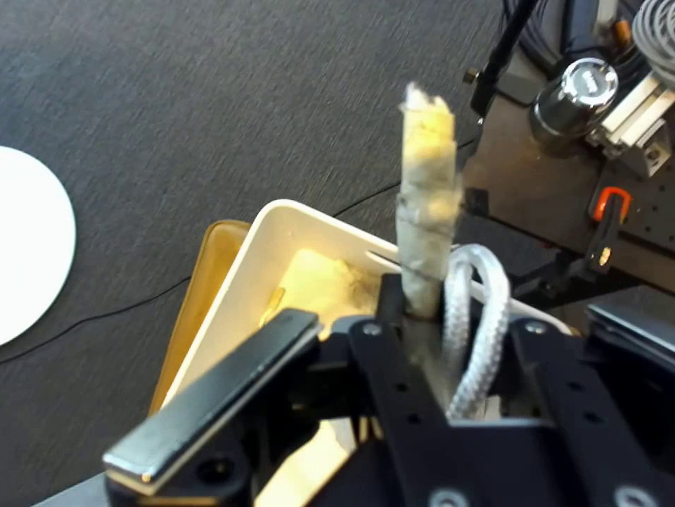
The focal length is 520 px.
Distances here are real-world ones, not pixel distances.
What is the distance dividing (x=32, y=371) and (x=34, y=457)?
215 mm

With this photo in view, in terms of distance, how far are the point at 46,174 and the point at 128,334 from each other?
19.86 inches

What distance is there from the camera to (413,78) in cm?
144.8

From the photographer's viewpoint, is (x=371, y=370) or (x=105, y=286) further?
(x=105, y=286)

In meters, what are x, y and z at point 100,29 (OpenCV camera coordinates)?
(-0.692, -0.656, 1.496)

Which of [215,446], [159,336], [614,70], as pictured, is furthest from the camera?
[159,336]

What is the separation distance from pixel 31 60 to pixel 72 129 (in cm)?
25.7

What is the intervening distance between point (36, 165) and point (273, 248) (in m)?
1.209

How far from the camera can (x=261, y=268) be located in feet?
1.712

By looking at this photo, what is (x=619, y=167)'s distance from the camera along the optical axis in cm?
57.9

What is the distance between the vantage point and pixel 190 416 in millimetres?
95

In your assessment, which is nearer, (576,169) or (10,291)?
(576,169)

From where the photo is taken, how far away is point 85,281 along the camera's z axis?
137.5 centimetres

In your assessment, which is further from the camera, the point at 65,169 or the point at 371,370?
the point at 65,169

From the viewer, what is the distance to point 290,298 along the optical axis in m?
0.600

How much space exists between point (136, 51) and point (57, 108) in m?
0.279

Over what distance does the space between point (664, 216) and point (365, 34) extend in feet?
3.654

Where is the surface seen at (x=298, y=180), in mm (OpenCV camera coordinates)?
(-107, -199, 1406)

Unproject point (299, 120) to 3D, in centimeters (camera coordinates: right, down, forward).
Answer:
(-10.5, -36.9, 143.3)

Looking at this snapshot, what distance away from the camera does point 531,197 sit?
59.1 centimetres

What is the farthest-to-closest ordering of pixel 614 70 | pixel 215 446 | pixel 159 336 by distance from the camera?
pixel 159 336 > pixel 614 70 > pixel 215 446

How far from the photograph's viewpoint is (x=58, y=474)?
1.294 m

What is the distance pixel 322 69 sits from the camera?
145.7 cm
